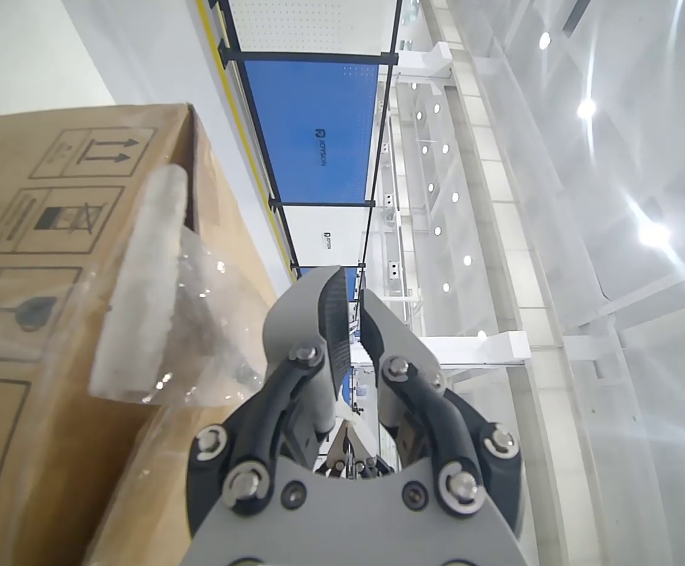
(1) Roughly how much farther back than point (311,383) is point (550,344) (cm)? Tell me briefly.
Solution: Taking point (311,383) as the reference, point (550,344) is farther away by 383 centimeters.
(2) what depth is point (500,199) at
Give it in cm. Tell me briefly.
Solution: Measured from the camera, point (500,199) is 452 centimeters away.
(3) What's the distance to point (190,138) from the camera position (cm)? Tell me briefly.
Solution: Along the camera's viewing axis, point (190,138) is 14 centimeters out.
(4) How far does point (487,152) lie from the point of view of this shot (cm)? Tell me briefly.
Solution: Along the camera's viewing axis, point (487,152) is 476 centimeters out.
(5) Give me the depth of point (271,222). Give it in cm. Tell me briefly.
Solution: Measured from the camera, point (271,222) is 331 centimeters away.
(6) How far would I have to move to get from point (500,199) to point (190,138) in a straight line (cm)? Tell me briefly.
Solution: The distance separating point (500,199) and point (190,138) is roughly 525 centimeters.
